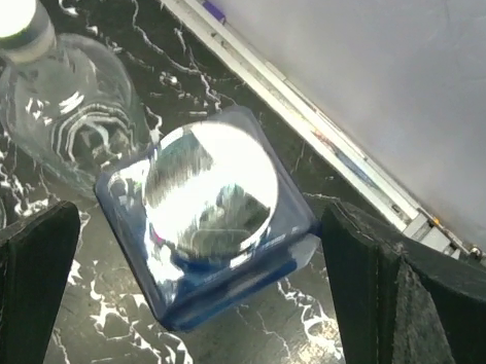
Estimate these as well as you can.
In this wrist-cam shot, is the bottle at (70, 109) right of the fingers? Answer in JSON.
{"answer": false}

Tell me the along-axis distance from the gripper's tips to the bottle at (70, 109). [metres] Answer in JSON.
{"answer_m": 0.118}

